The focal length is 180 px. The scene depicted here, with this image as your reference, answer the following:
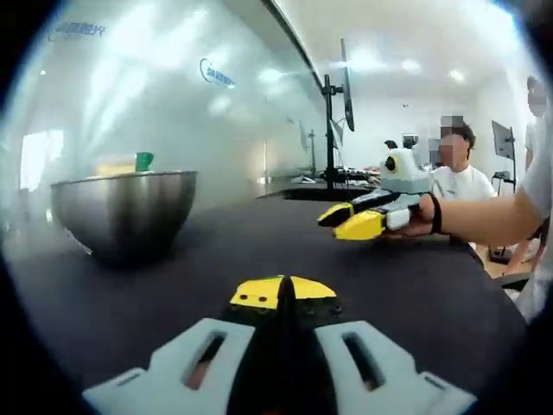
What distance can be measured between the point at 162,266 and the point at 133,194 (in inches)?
4.87

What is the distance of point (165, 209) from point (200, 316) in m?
0.117

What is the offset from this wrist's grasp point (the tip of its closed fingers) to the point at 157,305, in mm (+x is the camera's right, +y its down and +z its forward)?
(-118, 50, 2)

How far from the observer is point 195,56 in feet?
1.485

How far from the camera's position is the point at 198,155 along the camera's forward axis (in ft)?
1.886

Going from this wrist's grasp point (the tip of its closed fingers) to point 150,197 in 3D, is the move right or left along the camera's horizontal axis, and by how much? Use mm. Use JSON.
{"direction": "left", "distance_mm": 129}

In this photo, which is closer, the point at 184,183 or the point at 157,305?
the point at 157,305

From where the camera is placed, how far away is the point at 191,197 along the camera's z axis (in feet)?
0.722

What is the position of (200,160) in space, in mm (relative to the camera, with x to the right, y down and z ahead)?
(-287, -146, 584)

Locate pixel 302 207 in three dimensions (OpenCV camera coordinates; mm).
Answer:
(70, 19, 618)

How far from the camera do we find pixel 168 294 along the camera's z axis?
148 millimetres

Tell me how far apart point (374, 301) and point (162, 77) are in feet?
2.249

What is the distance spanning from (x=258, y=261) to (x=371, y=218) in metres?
0.156

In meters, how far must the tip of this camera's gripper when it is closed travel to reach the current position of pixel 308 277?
0.088

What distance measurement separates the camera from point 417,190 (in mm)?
219

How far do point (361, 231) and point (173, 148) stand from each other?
1.780 feet

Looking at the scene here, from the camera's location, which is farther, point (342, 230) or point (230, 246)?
point (230, 246)

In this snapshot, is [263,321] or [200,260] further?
[200,260]

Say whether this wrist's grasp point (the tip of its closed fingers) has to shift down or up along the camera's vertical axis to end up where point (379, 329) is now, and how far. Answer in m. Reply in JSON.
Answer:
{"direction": "down", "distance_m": 0.050}

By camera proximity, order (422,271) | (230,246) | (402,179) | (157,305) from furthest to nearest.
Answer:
(230,246)
(402,179)
(422,271)
(157,305)

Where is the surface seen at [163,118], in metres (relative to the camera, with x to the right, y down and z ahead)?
(-0.348, -0.245, 0.415)

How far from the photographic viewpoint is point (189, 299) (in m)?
0.147

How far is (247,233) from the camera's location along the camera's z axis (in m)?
0.366

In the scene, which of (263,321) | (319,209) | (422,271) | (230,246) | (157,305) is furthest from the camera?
(319,209)

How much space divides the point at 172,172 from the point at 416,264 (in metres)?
0.322

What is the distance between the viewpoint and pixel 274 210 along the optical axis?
0.590 metres

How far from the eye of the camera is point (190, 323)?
0.373ft
